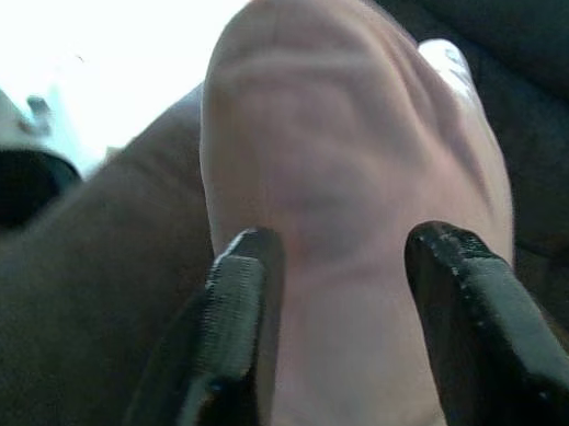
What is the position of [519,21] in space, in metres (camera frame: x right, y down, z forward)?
(0.263, -0.216, 0.479)

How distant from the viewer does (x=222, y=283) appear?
70mm

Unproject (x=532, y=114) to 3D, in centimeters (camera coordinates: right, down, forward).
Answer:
(30.5, -12.2, 52.6)

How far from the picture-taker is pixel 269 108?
0.155 m

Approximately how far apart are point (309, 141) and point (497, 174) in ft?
0.414

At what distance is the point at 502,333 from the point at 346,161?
10.3cm

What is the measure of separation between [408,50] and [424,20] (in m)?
0.371

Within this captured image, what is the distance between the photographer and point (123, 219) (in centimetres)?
35.6

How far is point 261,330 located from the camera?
0.207ft

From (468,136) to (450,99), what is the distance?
0.020m

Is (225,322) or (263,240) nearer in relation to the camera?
(225,322)

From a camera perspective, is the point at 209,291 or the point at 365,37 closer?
the point at 209,291

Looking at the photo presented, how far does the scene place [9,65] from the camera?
901 mm

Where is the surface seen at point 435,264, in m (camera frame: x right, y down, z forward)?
(0.028, 0.009, 0.079)

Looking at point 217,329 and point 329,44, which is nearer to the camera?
point 217,329

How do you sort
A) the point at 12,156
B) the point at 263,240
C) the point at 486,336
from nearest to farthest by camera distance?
1. the point at 486,336
2. the point at 263,240
3. the point at 12,156

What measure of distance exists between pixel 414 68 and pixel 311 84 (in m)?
0.054

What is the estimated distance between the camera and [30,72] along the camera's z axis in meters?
0.897

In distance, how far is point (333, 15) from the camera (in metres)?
0.164

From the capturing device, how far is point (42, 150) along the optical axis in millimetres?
828

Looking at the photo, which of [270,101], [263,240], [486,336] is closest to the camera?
[486,336]

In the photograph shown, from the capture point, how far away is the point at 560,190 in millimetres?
556
